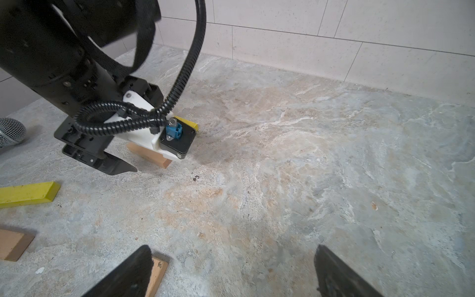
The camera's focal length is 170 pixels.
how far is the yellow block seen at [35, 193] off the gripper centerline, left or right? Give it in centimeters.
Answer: 30.6 cm to the left
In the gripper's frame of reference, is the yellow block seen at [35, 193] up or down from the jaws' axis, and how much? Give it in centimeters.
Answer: 7.5 cm down
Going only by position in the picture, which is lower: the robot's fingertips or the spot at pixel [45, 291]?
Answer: the spot at pixel [45, 291]
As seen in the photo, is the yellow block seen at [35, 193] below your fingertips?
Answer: no
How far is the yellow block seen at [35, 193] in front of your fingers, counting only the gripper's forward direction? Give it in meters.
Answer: about 0.144 m
